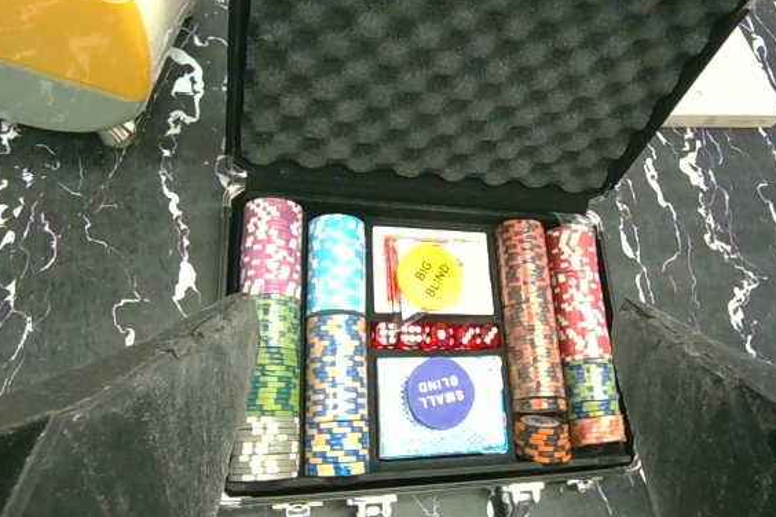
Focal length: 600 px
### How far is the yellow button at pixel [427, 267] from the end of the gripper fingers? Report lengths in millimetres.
~279 mm

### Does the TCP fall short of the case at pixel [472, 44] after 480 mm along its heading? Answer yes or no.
no

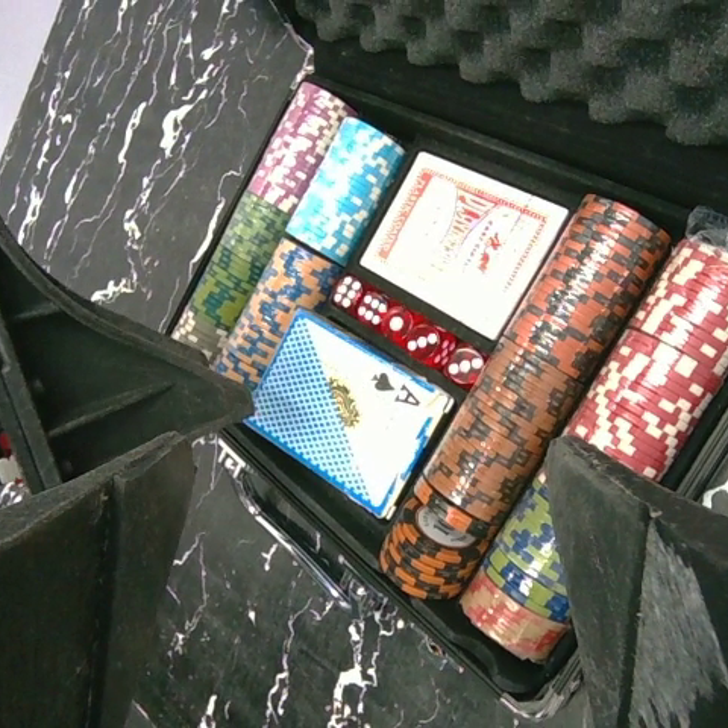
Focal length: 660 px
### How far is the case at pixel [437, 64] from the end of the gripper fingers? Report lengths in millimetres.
~236 mm

